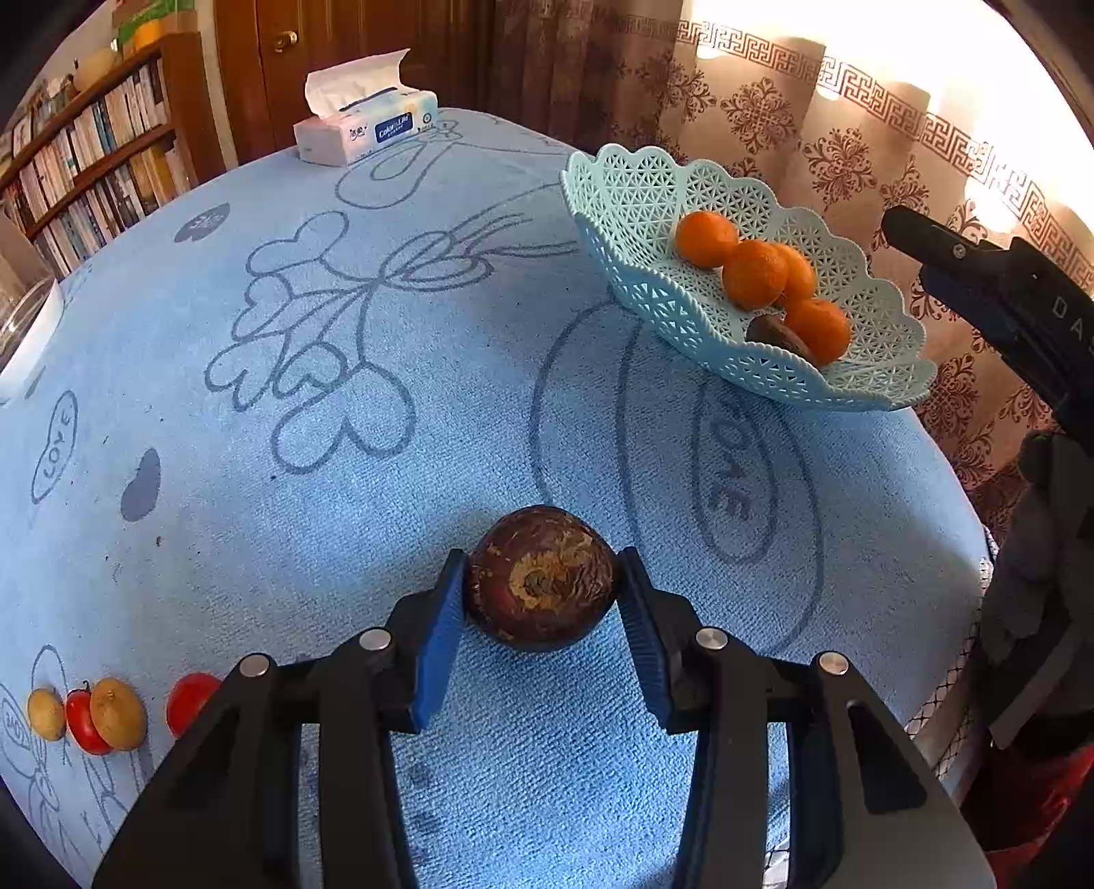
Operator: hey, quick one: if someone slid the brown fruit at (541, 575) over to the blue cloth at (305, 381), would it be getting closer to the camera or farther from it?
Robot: Farther.
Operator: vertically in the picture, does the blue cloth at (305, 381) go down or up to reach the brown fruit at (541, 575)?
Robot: Down.
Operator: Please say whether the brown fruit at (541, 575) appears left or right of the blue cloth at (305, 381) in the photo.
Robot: Right.
